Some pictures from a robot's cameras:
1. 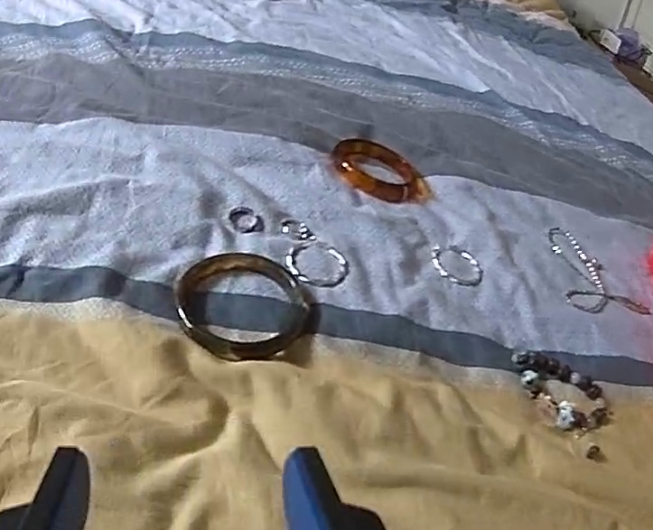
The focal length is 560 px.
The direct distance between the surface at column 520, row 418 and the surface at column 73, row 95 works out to 45.6 cm.
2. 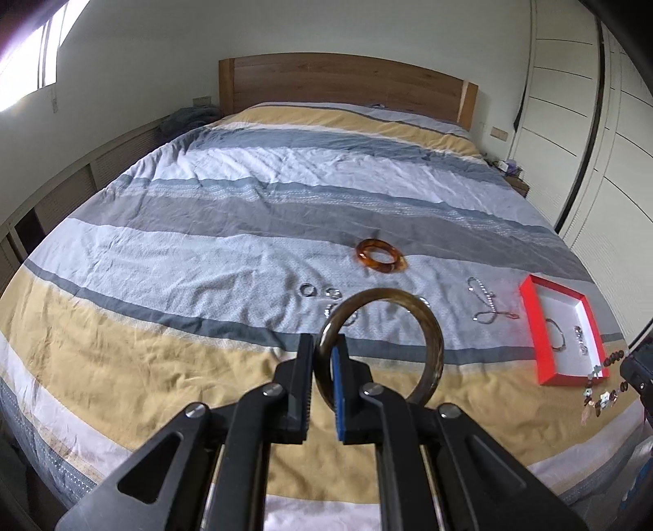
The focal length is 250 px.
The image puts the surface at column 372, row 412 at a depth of 6.9 cm.
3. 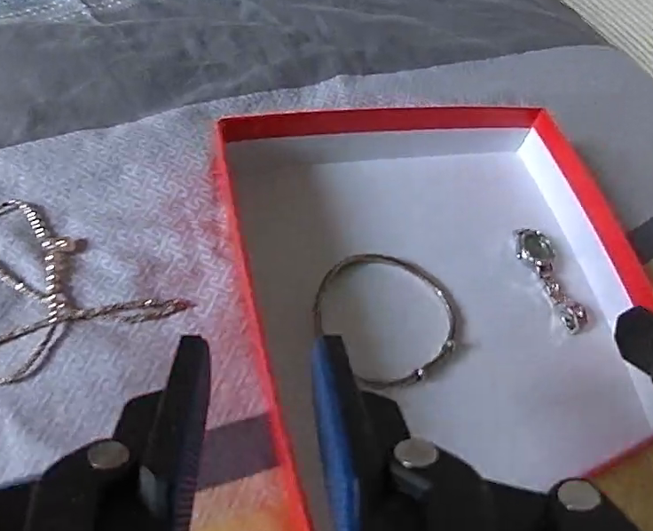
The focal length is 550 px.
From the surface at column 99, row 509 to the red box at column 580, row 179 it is 30.3 cm.
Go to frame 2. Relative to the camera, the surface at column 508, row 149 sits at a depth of 149.8 cm.
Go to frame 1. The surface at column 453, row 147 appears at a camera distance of 54.9 cm.
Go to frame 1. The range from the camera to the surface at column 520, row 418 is 31.9 cm.
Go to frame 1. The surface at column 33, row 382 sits 24.5 cm from the camera.
